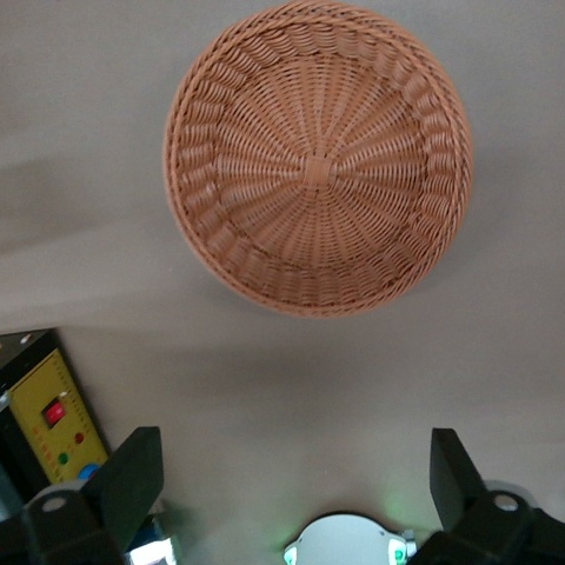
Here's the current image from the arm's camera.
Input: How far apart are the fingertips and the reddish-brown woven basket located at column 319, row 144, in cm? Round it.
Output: Approximately 35 cm
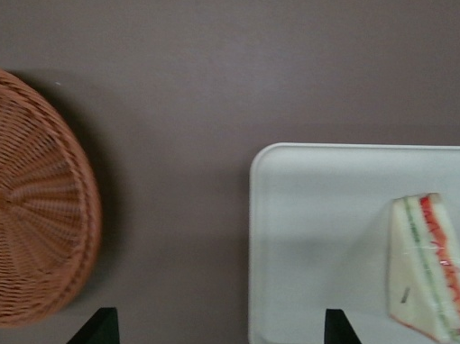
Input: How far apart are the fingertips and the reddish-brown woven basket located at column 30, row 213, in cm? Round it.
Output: Approximately 34 cm
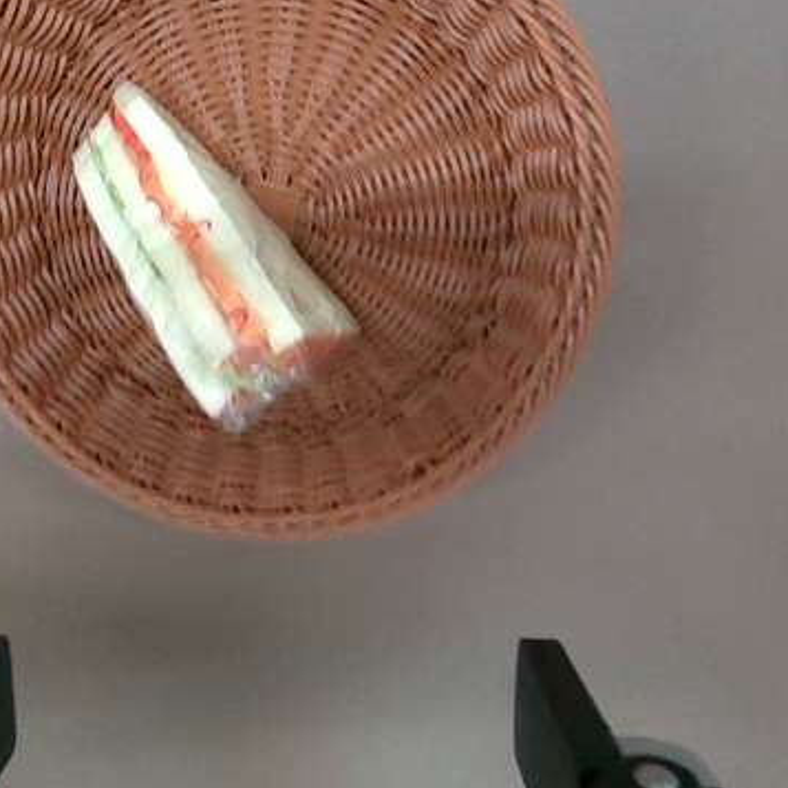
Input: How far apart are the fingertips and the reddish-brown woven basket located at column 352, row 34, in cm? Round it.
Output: Approximately 29 cm
